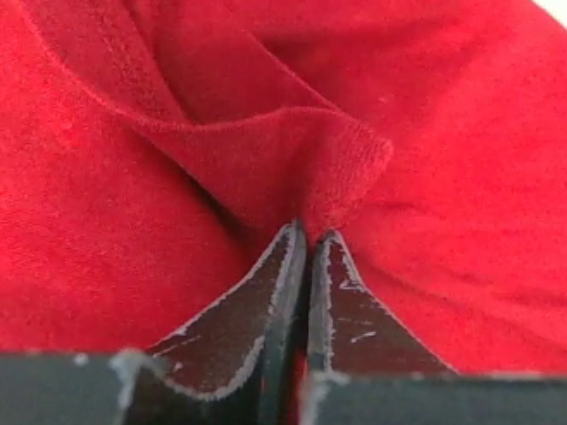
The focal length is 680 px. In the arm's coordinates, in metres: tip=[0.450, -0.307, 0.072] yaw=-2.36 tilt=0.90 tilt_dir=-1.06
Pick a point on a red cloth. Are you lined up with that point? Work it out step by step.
Red cloth: pixel (483, 90)
Spot straight below the gripper: (273, 224)
Gap right in the image: about 0.061 m
Gap up in the image: about 0.038 m
Image right, in the arm's axes = (cos(yaw), sin(yaw)) = (cos(-2.36), sin(-2.36)) = (-0.710, -0.704)
Image up, in the arm's axes = (-sin(yaw), cos(yaw)) = (0.704, -0.710)
Move = gap right * image right + gap up * image up = 0.061 * (-0.710, -0.704) + 0.038 * (0.704, -0.710) = (-0.017, -0.070) m
Target = tip + move = (0.450, -0.307) + (-0.017, -0.070) = (0.433, -0.377) m
Distance to move = sqrt((-0.017)^2 + (-0.070)^2) = 0.072 m
Lined up (within 0.02 m)? 0.072 >= 0.02, so no
